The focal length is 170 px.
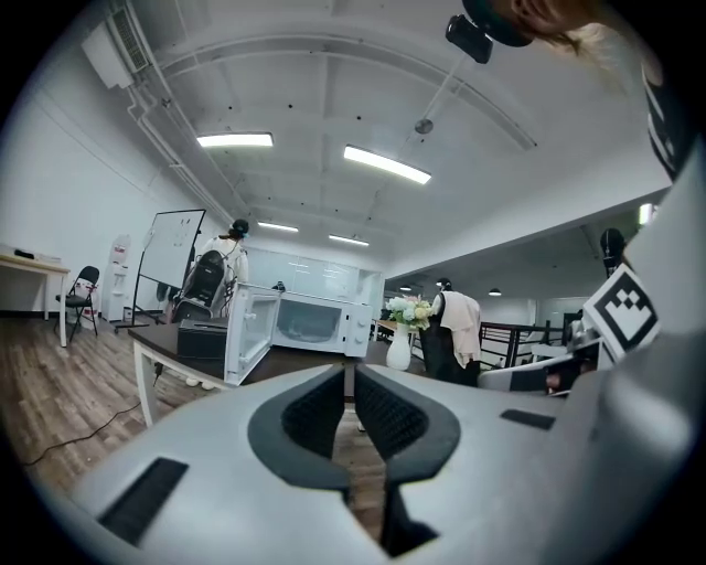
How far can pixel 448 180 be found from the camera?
9.381 feet

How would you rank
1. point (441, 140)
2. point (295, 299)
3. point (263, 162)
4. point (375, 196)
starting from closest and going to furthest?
point (295, 299) < point (441, 140) < point (263, 162) < point (375, 196)

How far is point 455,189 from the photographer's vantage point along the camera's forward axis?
9.436 feet

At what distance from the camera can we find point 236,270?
1298 millimetres

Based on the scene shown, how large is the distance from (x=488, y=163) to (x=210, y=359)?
13.093 feet

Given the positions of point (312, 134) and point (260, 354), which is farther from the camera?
point (312, 134)

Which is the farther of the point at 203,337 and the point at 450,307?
the point at 450,307

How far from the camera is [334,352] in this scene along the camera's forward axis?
764mm

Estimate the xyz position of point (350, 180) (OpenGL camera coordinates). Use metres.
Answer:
(-0.046, 2.438, -3.600)

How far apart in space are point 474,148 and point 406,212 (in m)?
2.618

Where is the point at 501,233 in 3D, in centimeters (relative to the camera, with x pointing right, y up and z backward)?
(233.7, 77.4, -204.0)

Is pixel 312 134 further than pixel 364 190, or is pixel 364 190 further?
pixel 364 190

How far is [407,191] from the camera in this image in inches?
142.51

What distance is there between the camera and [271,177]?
3608 millimetres

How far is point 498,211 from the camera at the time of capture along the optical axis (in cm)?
208.4

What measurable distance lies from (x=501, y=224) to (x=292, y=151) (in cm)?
407.5

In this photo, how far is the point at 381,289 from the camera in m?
5.975

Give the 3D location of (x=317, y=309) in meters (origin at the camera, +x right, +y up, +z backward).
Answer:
(-0.166, -0.128, -0.772)

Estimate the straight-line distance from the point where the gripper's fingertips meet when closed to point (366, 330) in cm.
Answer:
66.5

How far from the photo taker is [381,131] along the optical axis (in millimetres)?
2197

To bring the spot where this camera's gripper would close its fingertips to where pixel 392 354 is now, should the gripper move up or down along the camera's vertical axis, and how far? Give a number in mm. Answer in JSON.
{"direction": "down", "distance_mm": 254}

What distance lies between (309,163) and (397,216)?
294.6cm

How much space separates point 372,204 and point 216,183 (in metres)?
4.062

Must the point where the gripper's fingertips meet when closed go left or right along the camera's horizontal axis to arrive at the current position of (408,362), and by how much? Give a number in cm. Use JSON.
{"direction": "right", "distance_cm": 23.3}

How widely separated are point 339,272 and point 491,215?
182.05 inches

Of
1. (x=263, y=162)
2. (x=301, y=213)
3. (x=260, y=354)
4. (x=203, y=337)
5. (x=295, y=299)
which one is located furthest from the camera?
(x=301, y=213)

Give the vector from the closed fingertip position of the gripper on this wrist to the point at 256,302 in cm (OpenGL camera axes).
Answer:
(-27.3, -0.3, -31.4)
